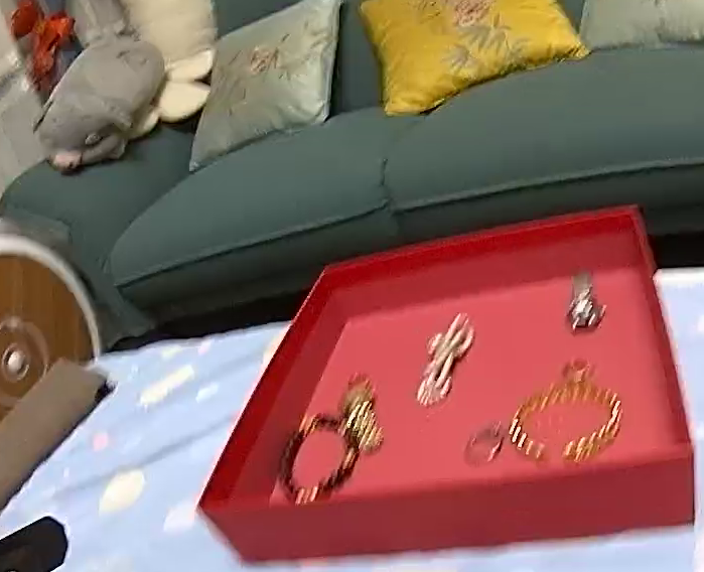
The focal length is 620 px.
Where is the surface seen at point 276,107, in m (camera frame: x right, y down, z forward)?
(-0.193, -0.418, 1.414)

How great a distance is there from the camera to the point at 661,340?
305 millimetres

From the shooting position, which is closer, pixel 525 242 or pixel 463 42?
pixel 525 242

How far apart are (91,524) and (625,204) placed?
31.48 inches

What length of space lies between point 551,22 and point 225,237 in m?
0.773

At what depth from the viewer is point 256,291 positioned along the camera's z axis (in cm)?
126.1

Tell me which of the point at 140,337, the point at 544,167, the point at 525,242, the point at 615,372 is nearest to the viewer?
the point at 615,372

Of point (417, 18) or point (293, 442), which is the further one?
point (417, 18)

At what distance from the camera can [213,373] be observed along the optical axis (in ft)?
1.742

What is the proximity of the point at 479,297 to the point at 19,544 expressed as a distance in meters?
0.359

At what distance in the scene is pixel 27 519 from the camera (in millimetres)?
467

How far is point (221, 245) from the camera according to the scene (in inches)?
46.79

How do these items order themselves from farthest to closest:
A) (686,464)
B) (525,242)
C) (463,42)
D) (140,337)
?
(140,337) → (463,42) → (525,242) → (686,464)

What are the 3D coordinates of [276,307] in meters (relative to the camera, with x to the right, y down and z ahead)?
(-0.177, 0.045, 1.447)

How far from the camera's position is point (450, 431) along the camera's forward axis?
34.5cm

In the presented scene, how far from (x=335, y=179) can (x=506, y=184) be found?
12.10 inches

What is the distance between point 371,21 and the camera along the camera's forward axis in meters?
1.387

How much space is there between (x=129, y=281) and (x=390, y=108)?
0.666 metres

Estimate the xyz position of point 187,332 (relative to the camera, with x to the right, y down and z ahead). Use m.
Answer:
(-0.410, 0.099, 1.505)

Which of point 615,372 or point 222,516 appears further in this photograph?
point 615,372

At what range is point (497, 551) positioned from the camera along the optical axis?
0.255 m

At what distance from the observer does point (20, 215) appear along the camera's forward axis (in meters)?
1.379

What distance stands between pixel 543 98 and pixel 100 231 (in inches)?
39.33
